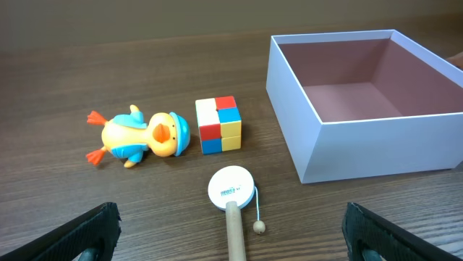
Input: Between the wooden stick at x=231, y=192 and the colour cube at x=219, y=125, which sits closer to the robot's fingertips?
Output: wooden stick
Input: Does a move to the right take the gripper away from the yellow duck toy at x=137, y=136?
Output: Yes.
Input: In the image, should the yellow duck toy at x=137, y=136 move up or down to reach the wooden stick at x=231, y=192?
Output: down
